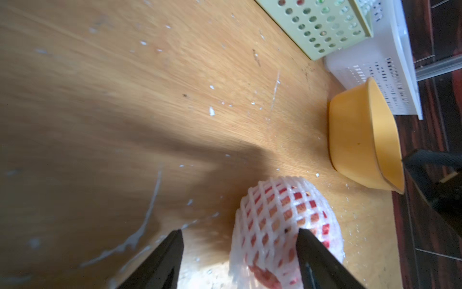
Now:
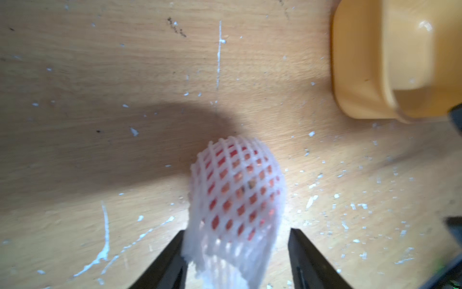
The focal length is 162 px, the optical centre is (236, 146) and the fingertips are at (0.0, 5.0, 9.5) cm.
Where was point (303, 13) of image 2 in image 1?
[316, 93]
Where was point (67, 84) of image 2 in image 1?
[176, 45]
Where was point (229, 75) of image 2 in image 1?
[279, 106]
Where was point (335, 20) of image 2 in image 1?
[330, 105]
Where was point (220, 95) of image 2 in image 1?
[272, 116]
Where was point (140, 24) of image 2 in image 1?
[237, 41]
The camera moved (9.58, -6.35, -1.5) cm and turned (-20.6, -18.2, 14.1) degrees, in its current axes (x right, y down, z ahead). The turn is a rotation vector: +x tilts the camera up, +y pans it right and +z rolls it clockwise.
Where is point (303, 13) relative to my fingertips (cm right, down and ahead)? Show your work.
Same point in image 1: (316, 93)
Lens distortion: small
With the camera's turn undone = (316, 93) rotated by (20.6, 18.2, -14.1) degrees = (398, -55)
Shift in x = 398 - 303 = 95 px
Pixels from centre = 398 - 236 = 162 px
Depth = (focal length * move right - pixels from centre * move ahead) / shift = (162 * 9.58 - 162 * (-1.5)) / 95 = (1551.96 - (-243)) / 95 = 1794.96 / 95 = 18.9 cm
Right of the camera ~ 7.7 cm
Down from the camera ~ -14.5 cm
Offset = (right, down, depth) - fingertips = (7.7, -14.5, 18.9) - (0.0, 5.0, 9.5) = (7.7, -19.5, 9.4) cm
Between the fingers? no
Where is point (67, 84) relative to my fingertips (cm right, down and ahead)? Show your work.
Same point in image 1: (176, 45)
Lens distortion: small
With the camera's turn undone = (176, 45) rotated by (20.6, 18.2, -14.1) degrees = (184, -27)
Shift in x = 184 - 67 = 117 px
Pixels from centre = 184 - 236 = -52 px
Depth = (focal length * move right - pixels from centre * move ahead) / shift = (162 * 9.58 - (-52) * (-1.5)) / 117 = (1551.96 - 78) / 117 = 1473.96 / 117 = 12.6 cm
Right of the camera ~ -13.2 cm
Down from the camera ~ -4.5 cm
Offset = (right, down, depth) - fingertips = (-13.2, -4.5, 12.6) - (0.0, 5.0, 9.5) = (-13.2, -9.5, 3.1) cm
Between the fingers? no
